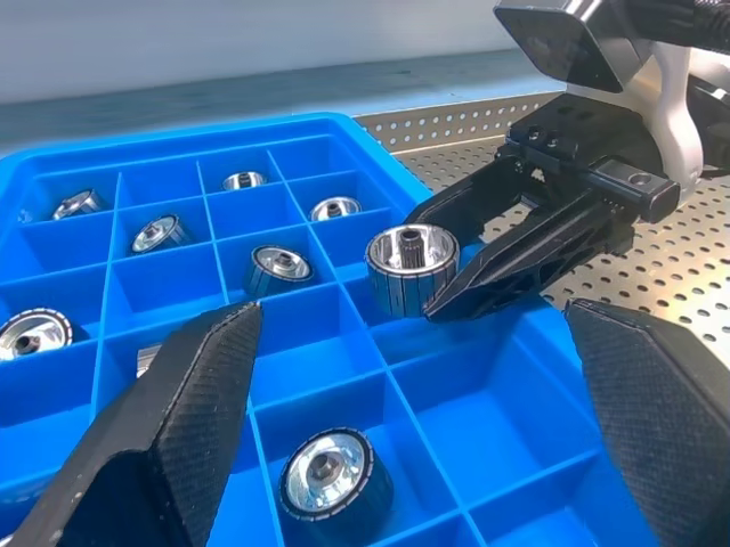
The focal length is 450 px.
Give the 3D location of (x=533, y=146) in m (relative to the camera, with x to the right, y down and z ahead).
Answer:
(0.068, -0.052, 0.178)

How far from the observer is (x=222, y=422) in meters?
0.077

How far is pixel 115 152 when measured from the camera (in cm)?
29.3

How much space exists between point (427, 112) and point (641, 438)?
0.399 meters

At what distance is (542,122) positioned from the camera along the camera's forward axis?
181mm

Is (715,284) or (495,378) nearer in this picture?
(495,378)

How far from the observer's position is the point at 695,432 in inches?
2.48

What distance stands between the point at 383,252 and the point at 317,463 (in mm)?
79

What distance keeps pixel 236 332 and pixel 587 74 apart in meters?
0.145

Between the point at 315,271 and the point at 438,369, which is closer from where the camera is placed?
the point at 438,369

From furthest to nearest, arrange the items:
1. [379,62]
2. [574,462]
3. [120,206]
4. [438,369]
[379,62], [120,206], [438,369], [574,462]

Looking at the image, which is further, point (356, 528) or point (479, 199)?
point (479, 199)

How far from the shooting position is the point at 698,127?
0.170m

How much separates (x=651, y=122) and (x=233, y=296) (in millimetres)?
204

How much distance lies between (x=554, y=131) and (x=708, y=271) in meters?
0.194

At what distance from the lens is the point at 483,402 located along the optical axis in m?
0.193

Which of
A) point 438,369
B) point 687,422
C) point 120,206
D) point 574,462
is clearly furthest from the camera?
point 120,206

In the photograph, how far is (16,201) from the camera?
0.829 ft

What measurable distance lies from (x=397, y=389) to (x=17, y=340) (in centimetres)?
16.8

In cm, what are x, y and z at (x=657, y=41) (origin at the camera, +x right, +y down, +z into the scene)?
(8.8, -7.0, 13.1)

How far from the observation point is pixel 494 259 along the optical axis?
152mm

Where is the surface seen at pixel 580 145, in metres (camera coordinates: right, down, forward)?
(0.080, -0.048, 0.163)

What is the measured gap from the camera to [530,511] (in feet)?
0.483
